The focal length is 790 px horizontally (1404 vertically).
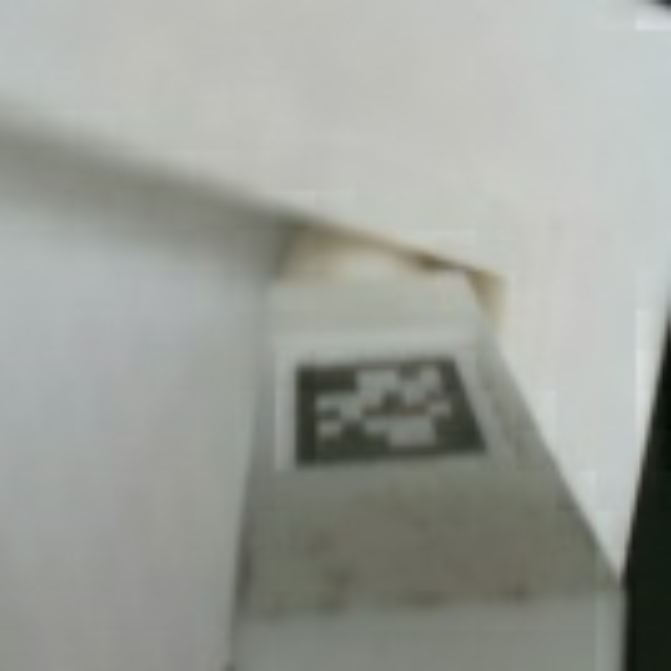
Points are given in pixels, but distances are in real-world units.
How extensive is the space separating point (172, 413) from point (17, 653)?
0.043 metres

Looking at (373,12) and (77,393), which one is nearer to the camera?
(373,12)

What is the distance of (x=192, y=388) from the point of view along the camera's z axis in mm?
156

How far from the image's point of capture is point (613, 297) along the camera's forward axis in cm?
12.8

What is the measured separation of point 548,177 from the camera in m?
0.124

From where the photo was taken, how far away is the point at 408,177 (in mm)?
123

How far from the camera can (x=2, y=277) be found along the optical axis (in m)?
0.150

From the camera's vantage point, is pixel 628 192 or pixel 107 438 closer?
pixel 628 192

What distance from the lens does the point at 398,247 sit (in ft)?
0.418

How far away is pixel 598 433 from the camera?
13.3 cm

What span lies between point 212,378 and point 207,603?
0.091ft

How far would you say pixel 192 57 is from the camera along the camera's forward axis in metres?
0.118

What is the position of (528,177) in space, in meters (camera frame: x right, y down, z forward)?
(0.031, -0.014, 0.124)

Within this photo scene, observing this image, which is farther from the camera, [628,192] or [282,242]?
[282,242]

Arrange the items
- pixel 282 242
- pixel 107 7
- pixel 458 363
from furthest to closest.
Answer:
1. pixel 282 242
2. pixel 107 7
3. pixel 458 363

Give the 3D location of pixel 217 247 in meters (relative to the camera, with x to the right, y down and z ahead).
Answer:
(-0.022, -0.009, 0.151)

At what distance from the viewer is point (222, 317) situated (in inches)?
6.06

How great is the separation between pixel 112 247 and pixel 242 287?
0.080 ft

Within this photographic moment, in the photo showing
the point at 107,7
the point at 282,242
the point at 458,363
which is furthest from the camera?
the point at 282,242

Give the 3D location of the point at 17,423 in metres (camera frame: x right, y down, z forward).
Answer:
(-0.061, 0.010, 0.155)

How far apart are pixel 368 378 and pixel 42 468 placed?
9.1cm

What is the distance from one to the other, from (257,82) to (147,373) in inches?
1.98

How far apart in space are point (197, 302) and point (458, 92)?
0.191ft
